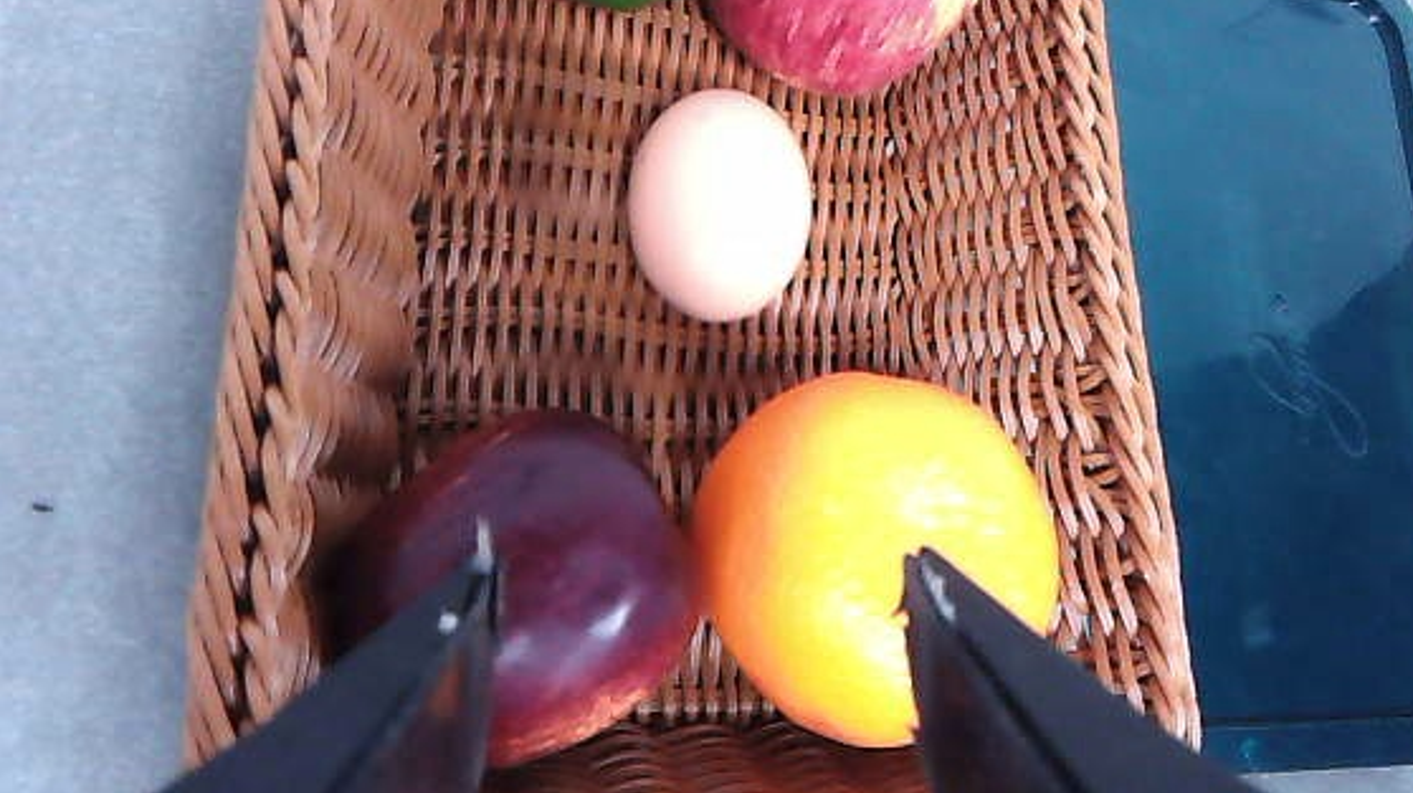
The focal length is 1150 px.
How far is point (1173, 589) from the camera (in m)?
0.255
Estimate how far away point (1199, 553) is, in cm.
33.5
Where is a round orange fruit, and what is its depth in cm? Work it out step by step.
Location: (852, 475)
Edges: (735, 655), (1004, 435)
Size in pixels = √((1004 - 735)² + (655 - 435)²) = 348 px
True size ≈ 7.3 cm
Distance = focal length · true size / size in pixels = 1150 · 7.3 / 348 = 24.1 cm
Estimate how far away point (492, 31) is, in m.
0.296
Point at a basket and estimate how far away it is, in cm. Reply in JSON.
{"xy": [436, 274], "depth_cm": 27.4}
